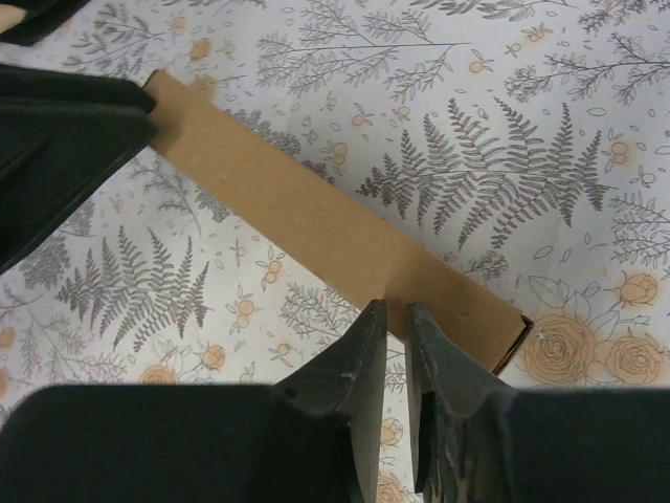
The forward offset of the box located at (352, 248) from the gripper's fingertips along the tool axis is 2.5 cm.
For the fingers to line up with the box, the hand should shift 1.6 cm to the left.
